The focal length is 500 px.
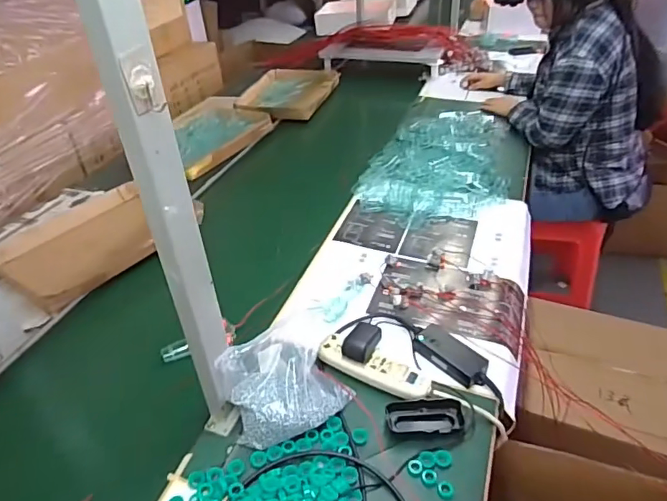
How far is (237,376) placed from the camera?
0.71 m

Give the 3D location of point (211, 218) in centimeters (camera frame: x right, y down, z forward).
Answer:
(-36.7, -9.6, 149.8)

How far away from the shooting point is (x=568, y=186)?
1.50 metres

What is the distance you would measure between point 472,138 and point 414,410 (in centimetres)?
91.4

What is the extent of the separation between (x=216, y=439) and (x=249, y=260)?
87.8 cm

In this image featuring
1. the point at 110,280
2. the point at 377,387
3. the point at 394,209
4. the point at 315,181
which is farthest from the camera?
the point at 315,181

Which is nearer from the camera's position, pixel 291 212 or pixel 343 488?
pixel 343 488

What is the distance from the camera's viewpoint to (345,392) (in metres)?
0.76

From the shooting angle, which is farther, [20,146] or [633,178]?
[633,178]

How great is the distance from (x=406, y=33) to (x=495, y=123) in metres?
0.69

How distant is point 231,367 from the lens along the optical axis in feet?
2.29

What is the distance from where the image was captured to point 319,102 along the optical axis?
1759mm

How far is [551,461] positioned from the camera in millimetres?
1026

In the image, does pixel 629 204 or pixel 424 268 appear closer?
pixel 424 268

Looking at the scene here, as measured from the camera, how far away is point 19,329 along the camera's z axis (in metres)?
0.90

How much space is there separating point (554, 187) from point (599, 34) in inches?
17.35

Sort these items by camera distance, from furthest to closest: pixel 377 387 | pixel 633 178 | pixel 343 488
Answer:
pixel 633 178 → pixel 377 387 → pixel 343 488

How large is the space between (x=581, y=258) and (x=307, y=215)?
37.10 inches

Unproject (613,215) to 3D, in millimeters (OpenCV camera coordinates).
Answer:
(863, -107, 1529)

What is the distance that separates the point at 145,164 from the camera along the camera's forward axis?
0.48 metres

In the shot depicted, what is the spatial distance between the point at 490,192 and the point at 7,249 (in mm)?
1116

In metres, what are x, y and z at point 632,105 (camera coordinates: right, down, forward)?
(0.820, -0.397, 1.362)

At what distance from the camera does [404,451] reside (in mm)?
700
